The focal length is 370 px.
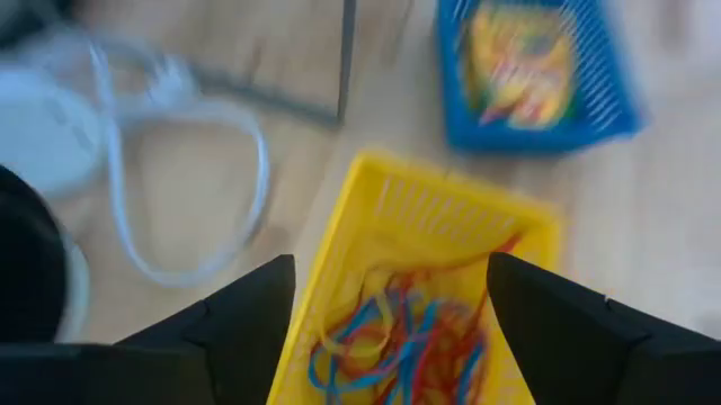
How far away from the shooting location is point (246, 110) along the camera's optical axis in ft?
0.847

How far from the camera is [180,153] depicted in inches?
9.56

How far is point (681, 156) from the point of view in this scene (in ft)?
0.904

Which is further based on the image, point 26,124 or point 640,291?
point 640,291

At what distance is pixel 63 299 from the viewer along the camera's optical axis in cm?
12.9

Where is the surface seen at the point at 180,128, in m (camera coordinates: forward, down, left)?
(0.249, -0.053, 0.125)

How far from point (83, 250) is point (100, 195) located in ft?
0.117

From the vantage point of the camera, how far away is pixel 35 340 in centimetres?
12.6

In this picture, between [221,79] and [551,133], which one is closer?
[551,133]

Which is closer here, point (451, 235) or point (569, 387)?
point (569, 387)

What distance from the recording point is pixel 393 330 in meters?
0.195

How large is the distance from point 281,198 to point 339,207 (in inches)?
2.88

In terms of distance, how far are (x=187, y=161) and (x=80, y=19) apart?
0.151 meters

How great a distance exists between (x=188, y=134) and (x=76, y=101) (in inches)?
2.46

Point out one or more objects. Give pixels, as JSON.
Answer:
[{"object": "looped white cable", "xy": [185, 192]}]

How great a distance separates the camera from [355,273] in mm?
222

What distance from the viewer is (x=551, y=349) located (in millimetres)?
77

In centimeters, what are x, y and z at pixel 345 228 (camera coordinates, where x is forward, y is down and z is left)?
(19.8, 1.2, 1.0)
